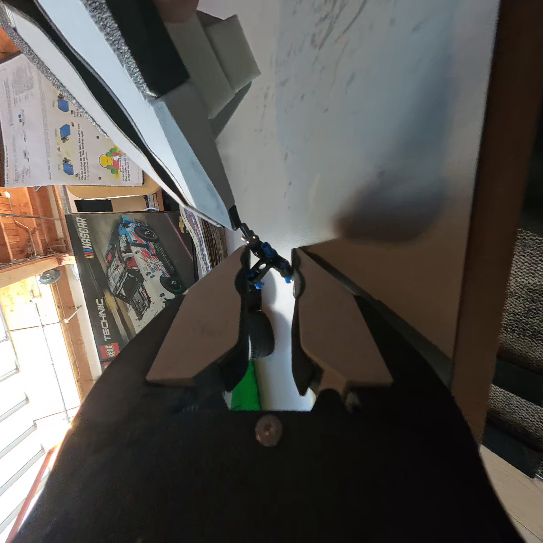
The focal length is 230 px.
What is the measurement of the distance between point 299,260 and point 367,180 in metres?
0.047

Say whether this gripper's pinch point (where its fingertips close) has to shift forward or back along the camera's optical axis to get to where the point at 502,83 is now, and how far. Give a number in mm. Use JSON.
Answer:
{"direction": "back", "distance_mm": 92}

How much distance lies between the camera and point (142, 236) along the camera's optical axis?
579mm

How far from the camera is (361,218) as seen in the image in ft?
0.336

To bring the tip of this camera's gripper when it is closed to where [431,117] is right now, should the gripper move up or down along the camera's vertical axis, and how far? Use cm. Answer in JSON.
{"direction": "up", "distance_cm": 3.4}

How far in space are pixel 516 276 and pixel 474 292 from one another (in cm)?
72.5

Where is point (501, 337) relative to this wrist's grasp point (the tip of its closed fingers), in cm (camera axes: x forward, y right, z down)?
(44.8, 60.7, 18.8)

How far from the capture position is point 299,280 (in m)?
0.103

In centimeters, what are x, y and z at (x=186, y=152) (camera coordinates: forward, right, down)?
(8.4, -3.1, -4.4)

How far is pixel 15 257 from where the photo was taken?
14.454 ft

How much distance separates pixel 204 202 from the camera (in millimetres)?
106

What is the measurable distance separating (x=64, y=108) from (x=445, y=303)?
75.9 centimetres

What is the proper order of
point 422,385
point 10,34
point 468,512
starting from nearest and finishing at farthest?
point 468,512, point 422,385, point 10,34

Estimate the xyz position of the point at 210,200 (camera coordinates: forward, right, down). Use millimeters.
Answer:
(105, -28, -33)

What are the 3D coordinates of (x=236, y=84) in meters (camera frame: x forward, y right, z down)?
(0.096, -0.015, -0.079)

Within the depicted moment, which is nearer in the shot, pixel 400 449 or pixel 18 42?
pixel 400 449

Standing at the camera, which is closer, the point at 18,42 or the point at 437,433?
the point at 437,433

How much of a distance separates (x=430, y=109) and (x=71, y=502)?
0.431 feet

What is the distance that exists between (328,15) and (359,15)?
2.2 centimetres

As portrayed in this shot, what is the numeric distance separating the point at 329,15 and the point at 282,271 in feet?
0.400

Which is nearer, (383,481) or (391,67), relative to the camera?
(383,481)

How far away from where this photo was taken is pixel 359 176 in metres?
0.101

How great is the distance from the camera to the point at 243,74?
0.097 m

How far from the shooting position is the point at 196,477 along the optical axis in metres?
0.043

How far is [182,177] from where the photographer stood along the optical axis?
3.69 inches

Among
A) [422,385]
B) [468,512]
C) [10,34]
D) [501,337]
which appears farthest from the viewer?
[501,337]

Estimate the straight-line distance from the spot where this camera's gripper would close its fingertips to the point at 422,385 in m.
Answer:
0.109
